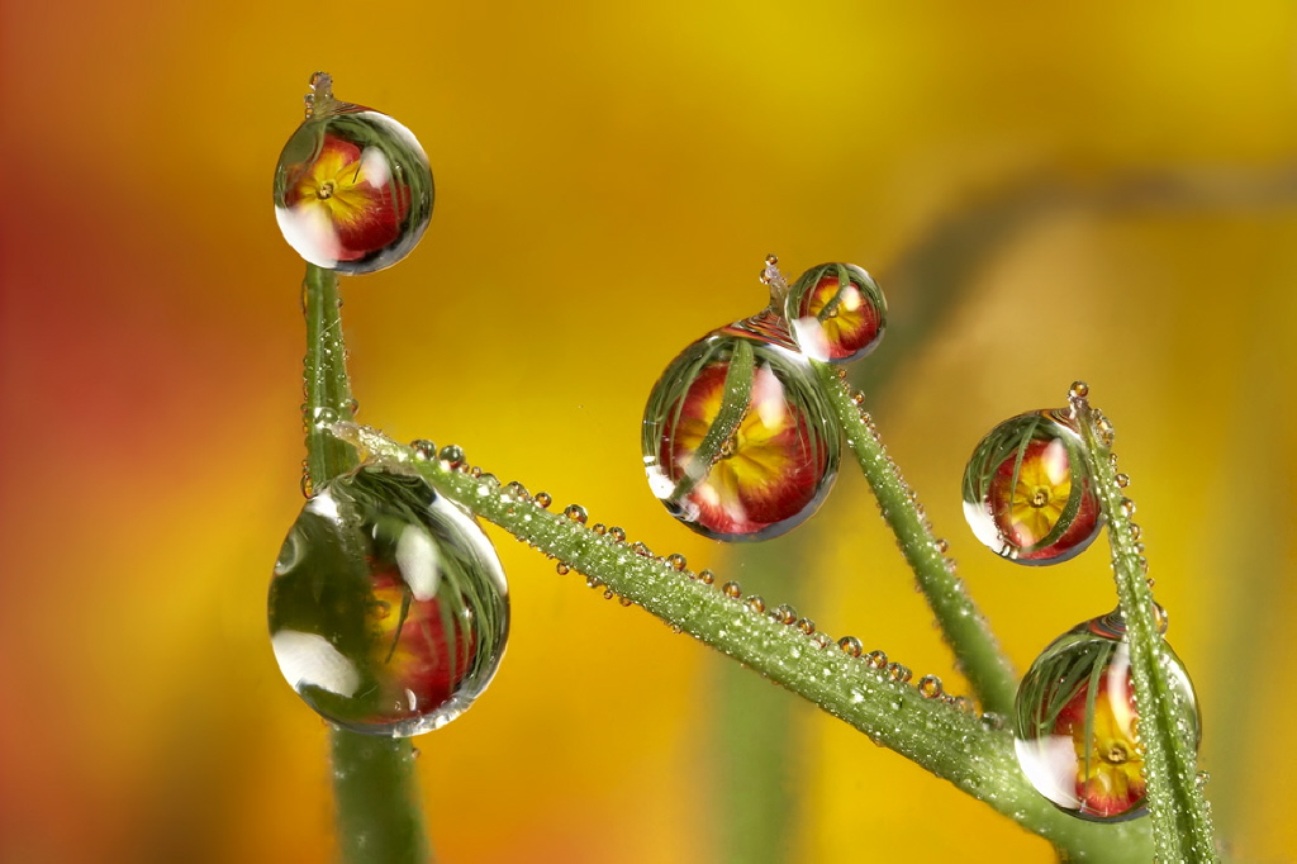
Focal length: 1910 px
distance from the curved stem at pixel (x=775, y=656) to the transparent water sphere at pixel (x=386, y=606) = 0.006m
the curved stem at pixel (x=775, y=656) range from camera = 0.028m
